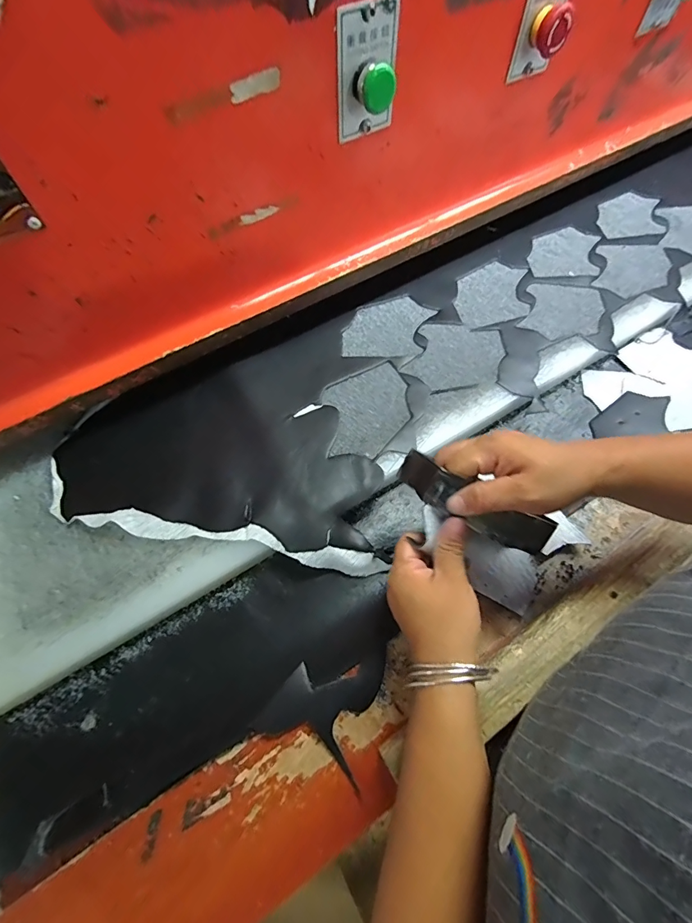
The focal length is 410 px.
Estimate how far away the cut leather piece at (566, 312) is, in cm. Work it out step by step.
Edges: (518, 325), (598, 324)
True span ≈ 11.0 cm
Span in the image = √((598 − 518)² + (325 − 324)²) = 80 px
Distance = focal length × true span / span in the image = 410 × 11.0 / 80 = 56.4 cm
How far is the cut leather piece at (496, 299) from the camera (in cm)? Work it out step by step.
Edges: (453, 306), (529, 306)
True span ≈ 10.7 cm
Span in the image = 529 − 453 = 76 px
Distance = focal length × true span / span in the image = 410 × 10.7 / 76 = 57.7 cm
